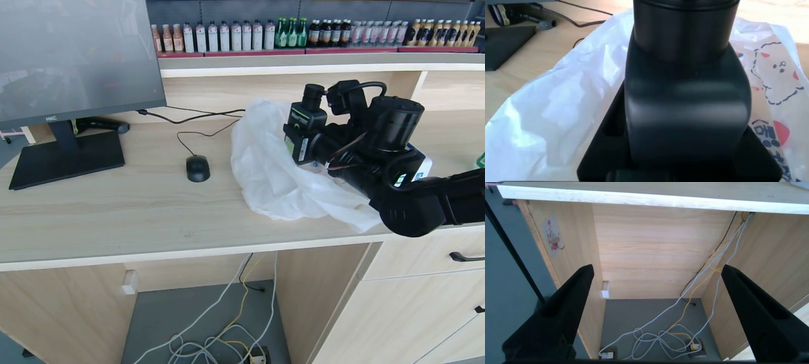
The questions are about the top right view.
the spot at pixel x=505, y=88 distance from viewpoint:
34.7 cm.
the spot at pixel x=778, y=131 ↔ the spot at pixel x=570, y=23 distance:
52.7 cm.
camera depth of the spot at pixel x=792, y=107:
17.5 cm.
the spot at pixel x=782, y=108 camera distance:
18.5 cm.
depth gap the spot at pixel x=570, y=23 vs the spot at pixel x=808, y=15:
19.3 cm.
